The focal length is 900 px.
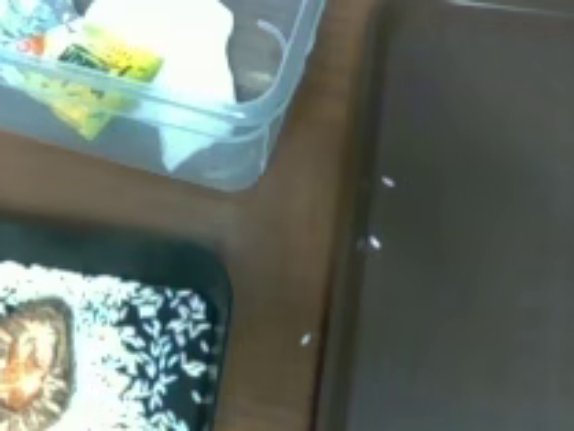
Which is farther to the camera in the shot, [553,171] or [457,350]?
[553,171]

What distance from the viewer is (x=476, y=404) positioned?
41.8 centimetres

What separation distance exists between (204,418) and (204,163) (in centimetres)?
12.0

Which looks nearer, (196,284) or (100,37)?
(196,284)

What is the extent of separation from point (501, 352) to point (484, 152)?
10.4 centimetres

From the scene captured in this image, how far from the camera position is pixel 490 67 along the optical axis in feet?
1.606

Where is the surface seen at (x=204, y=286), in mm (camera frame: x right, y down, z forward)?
(-41, 34, 428)

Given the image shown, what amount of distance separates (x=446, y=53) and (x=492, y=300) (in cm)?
13.9

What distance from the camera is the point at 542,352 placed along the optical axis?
0.429 m

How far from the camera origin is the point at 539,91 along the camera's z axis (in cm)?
48.4

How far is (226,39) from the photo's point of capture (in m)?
0.463

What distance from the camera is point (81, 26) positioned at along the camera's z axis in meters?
0.469

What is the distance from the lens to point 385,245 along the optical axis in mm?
446

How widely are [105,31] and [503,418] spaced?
0.274 metres

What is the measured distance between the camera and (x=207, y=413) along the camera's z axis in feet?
1.334

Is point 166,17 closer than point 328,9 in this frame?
Yes

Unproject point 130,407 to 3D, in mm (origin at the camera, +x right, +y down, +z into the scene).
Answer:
(-73, 88, 406)

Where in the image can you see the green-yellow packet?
(94, 56)
